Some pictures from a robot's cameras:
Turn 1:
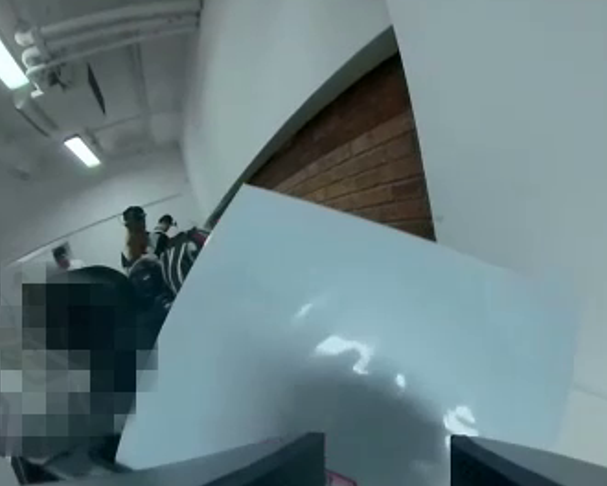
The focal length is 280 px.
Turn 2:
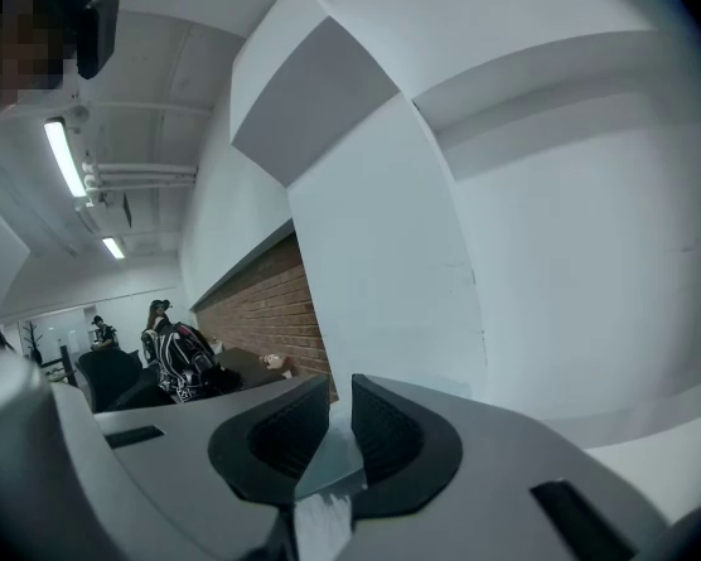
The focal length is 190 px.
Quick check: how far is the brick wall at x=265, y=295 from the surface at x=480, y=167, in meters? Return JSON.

{"result_m": 1.205}

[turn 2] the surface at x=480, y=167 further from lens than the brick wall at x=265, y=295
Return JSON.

{"result": false}

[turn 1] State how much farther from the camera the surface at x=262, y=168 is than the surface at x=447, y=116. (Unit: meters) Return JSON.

{"result_m": 1.412}

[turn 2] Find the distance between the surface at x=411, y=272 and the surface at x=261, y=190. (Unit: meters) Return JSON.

{"result_m": 0.733}

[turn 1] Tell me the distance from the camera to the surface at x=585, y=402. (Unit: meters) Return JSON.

{"result_m": 0.205}

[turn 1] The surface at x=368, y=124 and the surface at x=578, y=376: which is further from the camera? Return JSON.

{"result": "surface at x=368, y=124"}

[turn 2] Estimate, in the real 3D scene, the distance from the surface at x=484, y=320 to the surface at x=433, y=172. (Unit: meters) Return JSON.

{"result_m": 0.260}

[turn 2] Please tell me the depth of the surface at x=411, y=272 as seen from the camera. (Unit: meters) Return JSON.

{"result_m": 0.336}

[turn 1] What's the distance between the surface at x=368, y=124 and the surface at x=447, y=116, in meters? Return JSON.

{"result_m": 0.480}

